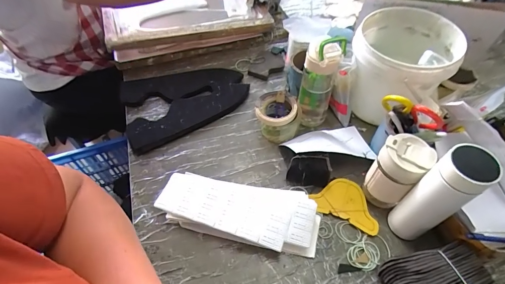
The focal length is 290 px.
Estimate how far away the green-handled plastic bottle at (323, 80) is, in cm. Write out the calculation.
Endpoints: (331, 37), (303, 125)
Actual size ≈ 20.3 cm
Size in the image = √((331 − 303)² + (125 − 37)²) = 92 px
Distance from the camera = focal length × actual size ÷ size in the image = 290 × 20.3 ÷ 92 = 64.0 cm
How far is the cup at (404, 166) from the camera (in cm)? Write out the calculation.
Endpoints: (422, 139), (366, 198)
Actual size ≈ 15.3 cm
Size in the image = √((422 − 366)² + (198 − 139)²) = 81 px
Distance from the camera = focal length × actual size ÷ size in the image = 290 × 15.3 ÷ 81 = 54.8 cm
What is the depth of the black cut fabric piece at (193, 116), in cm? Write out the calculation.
Endpoints: (123, 104), (249, 84)
Actual size ≈ 33.4 cm
Size in the image = √((249 − 123)² + (104 − 84)²) = 128 px
Distance from the camera = focal length × actual size ÷ size in the image = 290 × 33.4 ÷ 128 = 75.7 cm
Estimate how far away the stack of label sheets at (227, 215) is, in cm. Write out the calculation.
Endpoints: (156, 198), (318, 228)
Actual size ≈ 32.2 cm
Size in the image = √((318 − 156)² + (228 − 198)²) = 165 px
Distance from the camera = focal length × actual size ÷ size in the image = 290 × 32.2 ÷ 165 = 56.6 cm
